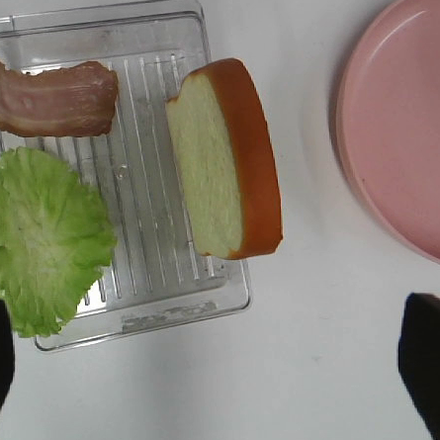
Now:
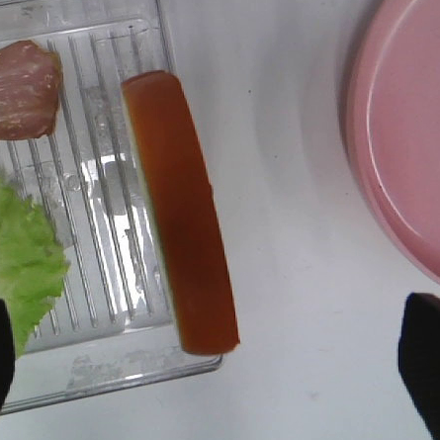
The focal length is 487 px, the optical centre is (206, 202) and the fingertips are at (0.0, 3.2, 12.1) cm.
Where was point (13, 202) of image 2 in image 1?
[76, 184]
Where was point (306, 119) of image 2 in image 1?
[304, 131]
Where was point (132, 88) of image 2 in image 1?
[208, 67]
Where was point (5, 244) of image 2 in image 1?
[69, 218]
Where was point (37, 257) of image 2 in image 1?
[92, 231]
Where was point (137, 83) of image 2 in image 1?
[213, 63]
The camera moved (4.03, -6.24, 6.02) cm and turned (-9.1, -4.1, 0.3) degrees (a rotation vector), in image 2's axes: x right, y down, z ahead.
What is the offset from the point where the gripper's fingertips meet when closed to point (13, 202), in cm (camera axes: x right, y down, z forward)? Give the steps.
Same point in image 1: (76, 184)
Lens distortion: small
With the camera's turn undone = (76, 184) rotated by (9.1, 4.1, -0.3) degrees = (110, 107)
Shift in x = 110 - 13 = 97 px
Pixels from centre = 110 - 206 = -96 px
Depth = (focal length * move right - pixels from centre * move ahead) / shift = (487 * 4.03 - (-96) * 6.02) / 97 = (1962.61 - (-577.92)) / 97 = 2540.53 / 97 = 26.2 cm
Right of the camera = (x - centre x) * depth / focal length = (13 - 206) * 26.2 / 487 = -10.4 cm
Down from the camera = (y - centre y) * depth / focal length = (202 - 202) * 26.2 / 487 = 0.0 cm
Offset = (right, down, depth) - fingertips = (-10.4, 0.0, 26.2) - (0.0, 3.2, 12.1) = (-10.4, -3.2, 14.1) cm
Is that point where the fingertips would close? no
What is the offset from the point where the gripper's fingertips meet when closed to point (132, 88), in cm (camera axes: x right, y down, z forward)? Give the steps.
Same point in image 1: (208, 67)
Lens distortion: small
With the camera's turn undone = (208, 67) rotated by (9.1, 4.1, -0.3) degrees = (243, -22)
Shift in x = 243 - 132 = 111 px
Pixels from centre = 243 - 206 = 37 px
Depth = (focal length * move right - pixels from centre * move ahead) / shift = (487 * 4.03 - 37 * 6.02) / 111 = (1962.61 - 222.74) / 111 = 1739.87 / 111 = 15.7 cm
Right of the camera = (x - centre x) * depth / focal length = (132 - 206) * 15.7 / 487 = -2.4 cm
Down from the camera = (y - centre y) * depth / focal length = (88 - 202) * 15.7 / 487 = -3.7 cm
Offset = (right, down, depth) - fingertips = (-2.4, -3.7, 15.7) - (0.0, 3.2, 12.1) = (-2.4, -6.9, 3.6) cm
Is that point where the fingertips would close? no
